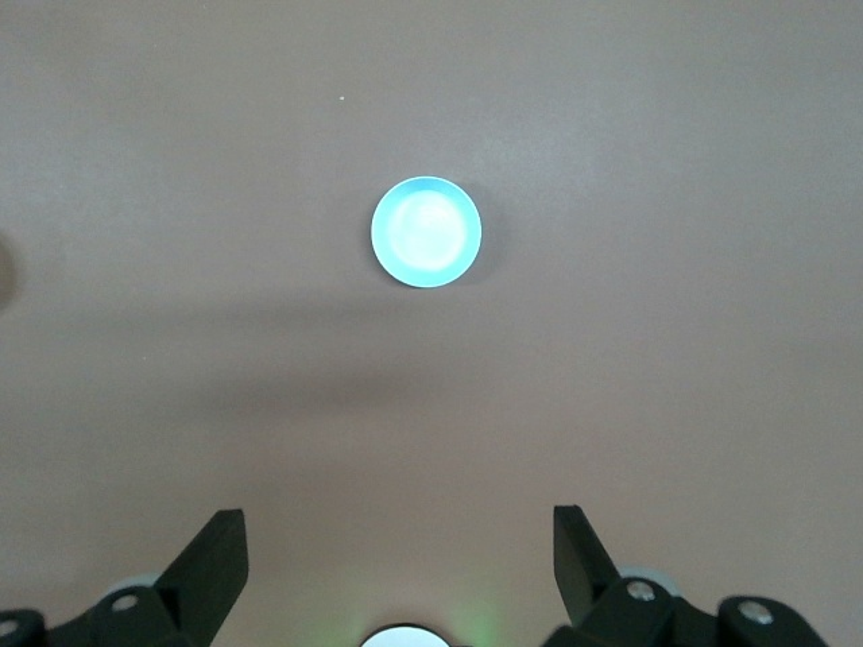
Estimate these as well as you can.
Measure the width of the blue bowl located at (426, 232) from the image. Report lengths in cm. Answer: 12.5 centimeters.
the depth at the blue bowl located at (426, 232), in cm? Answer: 60.2 centimeters.
